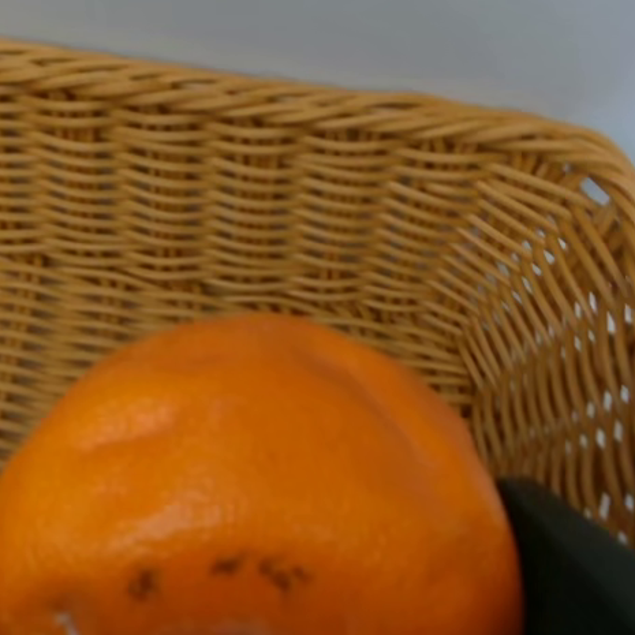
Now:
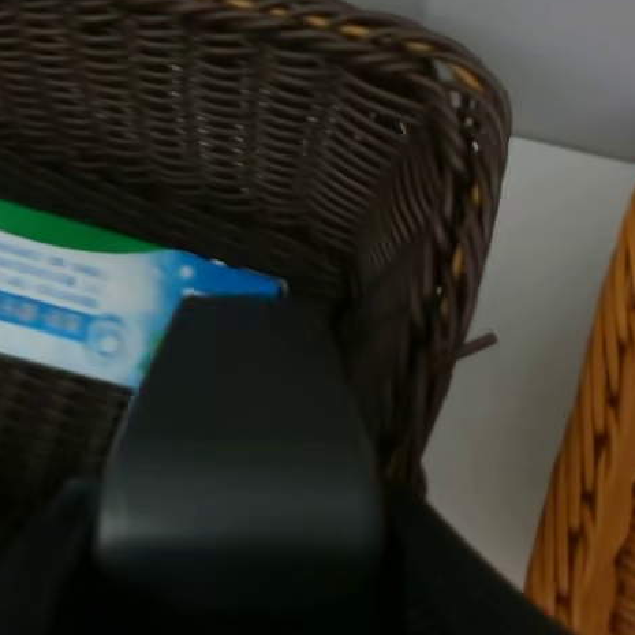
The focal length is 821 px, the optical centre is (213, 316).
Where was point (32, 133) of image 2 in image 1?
out of view
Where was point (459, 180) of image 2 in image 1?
out of view
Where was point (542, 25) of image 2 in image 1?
out of view
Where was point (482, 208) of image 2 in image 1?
out of view
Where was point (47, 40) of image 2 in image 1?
out of view
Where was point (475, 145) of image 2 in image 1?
out of view
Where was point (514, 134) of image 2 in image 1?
out of view
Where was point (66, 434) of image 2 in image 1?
out of view
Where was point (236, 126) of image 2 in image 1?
out of view
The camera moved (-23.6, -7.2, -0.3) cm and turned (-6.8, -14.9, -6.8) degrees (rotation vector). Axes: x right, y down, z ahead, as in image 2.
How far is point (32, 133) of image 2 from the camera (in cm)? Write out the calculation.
Same point in image 1: out of view, so can't triangulate
Estimated depth: about 31.9 cm
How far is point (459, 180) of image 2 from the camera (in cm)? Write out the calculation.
Same point in image 1: out of view, so can't triangulate
Estimated depth: about 21.1 cm
